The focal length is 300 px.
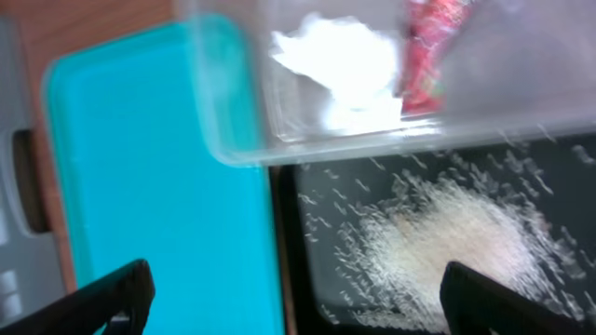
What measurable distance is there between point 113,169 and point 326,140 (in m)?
0.285

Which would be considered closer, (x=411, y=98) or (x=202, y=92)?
(x=411, y=98)

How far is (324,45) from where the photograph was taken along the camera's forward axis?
263 millimetres

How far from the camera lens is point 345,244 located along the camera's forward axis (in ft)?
0.956

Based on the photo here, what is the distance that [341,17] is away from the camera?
0.269m

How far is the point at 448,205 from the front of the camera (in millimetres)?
256

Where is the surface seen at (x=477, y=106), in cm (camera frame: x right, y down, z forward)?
(14.6, -4.8, 24.1)

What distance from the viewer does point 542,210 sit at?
0.234 metres

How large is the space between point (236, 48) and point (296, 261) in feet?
0.738

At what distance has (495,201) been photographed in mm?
243

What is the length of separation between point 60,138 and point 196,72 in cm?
22.6

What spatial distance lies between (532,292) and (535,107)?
5.82 inches

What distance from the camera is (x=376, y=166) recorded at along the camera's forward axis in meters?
0.273

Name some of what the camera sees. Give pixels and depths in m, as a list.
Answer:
- napkin (340, 60): 0.260 m

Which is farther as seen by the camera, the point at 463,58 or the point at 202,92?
the point at 202,92

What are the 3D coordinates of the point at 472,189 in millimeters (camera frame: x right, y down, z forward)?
(147, 19, 249)

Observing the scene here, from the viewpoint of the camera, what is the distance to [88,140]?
39.8 centimetres

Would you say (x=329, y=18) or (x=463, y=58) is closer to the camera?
(x=463, y=58)
